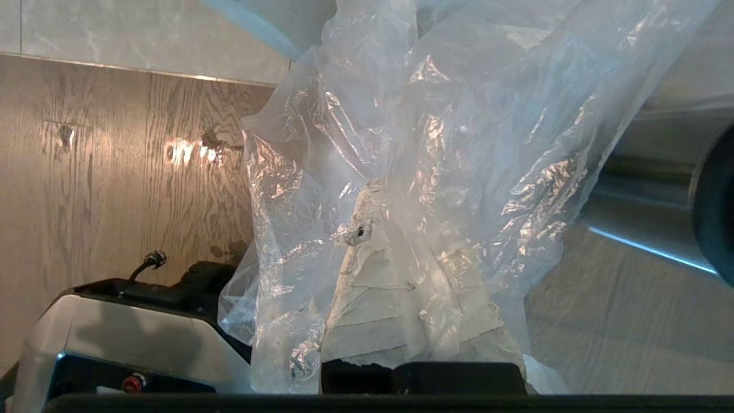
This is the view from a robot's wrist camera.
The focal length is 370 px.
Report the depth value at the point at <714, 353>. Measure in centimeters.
about 66.2 cm
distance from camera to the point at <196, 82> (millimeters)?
about 745 mm
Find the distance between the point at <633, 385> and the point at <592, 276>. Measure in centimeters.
about 22.2 cm
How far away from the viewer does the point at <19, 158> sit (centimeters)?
about 83.7 cm
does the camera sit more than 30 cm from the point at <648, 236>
yep
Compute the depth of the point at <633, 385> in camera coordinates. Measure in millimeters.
about 685 mm
